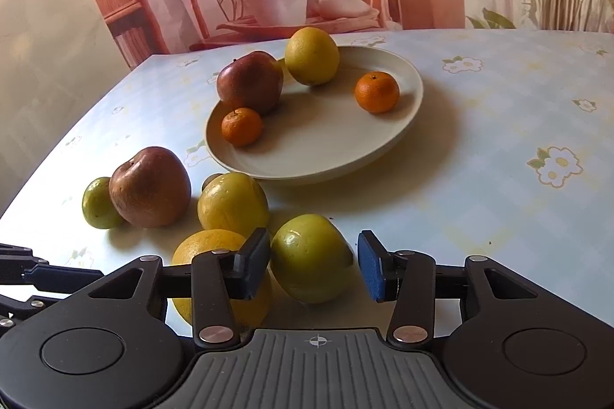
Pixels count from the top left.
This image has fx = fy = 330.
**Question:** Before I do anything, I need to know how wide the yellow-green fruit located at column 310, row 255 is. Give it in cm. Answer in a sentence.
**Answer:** The yellow-green fruit located at column 310, row 255 is approximately 3.4 cm in width.

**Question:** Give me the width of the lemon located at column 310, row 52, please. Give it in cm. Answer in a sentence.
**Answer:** The lemon located at column 310, row 52 is approximately 5.4 cm in width.

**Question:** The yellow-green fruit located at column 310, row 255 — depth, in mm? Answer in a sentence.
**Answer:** The z-distance from the camera to the yellow-green fruit located at column 310, row 255 is 129 mm.

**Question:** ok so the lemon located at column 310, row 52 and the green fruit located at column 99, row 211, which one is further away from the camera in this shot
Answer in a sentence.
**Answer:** Given the lemon located at column 310, row 52 and the green fruit located at column 99, row 211, the farther one from the lens is the lemon.

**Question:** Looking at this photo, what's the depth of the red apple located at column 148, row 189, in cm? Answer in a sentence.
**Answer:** Relative to the camera, the red apple located at column 148, row 189 sits at a depth of 21.6 cm.

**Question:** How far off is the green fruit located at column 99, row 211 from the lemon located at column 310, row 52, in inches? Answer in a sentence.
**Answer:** The lemon located at column 310, row 52 and the green fruit located at column 99, row 211 are 9.5 in apart.

